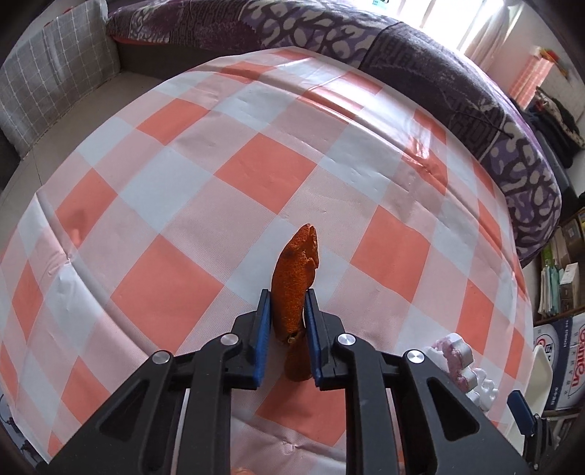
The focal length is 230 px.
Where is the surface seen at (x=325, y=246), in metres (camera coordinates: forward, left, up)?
(0.143, -0.024, -0.003)

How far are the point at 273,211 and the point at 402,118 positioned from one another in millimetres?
204

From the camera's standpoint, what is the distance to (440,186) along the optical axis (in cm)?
17.7

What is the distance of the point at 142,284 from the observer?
11.5 centimetres

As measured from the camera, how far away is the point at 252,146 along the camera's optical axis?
0.163 meters

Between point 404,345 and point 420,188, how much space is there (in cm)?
13.2

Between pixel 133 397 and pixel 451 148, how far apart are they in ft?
1.187

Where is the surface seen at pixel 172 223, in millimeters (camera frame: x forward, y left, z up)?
(133, 75, 12)

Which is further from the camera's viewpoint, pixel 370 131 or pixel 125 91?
pixel 125 91

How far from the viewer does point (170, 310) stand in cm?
11.4

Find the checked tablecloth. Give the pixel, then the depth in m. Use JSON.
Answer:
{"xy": [256, 164], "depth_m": 0.158}

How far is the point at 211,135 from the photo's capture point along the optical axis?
0.163 meters

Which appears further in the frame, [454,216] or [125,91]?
[125,91]

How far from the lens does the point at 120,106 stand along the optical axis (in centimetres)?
52.3

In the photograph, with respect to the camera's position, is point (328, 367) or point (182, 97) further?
point (182, 97)

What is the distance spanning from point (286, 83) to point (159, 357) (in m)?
0.252

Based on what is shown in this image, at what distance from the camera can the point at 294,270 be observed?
10.5 centimetres

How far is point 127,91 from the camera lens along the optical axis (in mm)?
557
